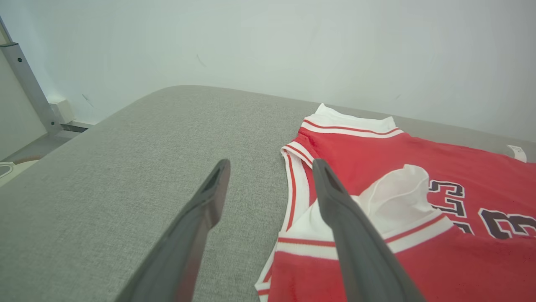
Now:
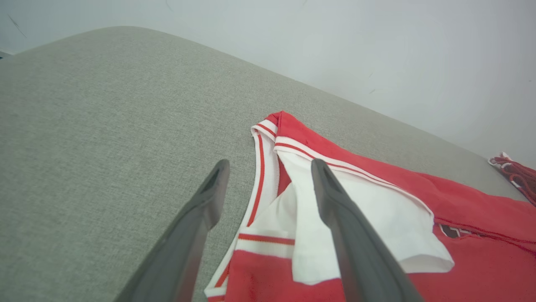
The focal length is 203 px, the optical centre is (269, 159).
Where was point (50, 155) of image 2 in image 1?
[137, 194]
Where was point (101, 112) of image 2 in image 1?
[167, 158]
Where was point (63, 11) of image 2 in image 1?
[121, 83]
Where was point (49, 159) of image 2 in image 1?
[137, 197]
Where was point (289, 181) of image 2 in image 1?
hidden
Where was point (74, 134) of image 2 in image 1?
[151, 176]
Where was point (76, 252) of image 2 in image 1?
hidden
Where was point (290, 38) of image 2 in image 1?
[307, 66]
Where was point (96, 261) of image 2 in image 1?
hidden
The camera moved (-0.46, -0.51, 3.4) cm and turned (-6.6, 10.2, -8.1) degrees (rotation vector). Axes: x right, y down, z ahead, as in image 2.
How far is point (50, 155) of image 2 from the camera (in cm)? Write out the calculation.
Match in image 1: (137, 194)
Lens distortion: too large to triangulate
Depth by eye ≈ 14.4 cm
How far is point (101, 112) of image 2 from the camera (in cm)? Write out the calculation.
Match in image 1: (167, 158)
Lens distortion: too large to triangulate
Depth by eye ≈ 18.3 cm
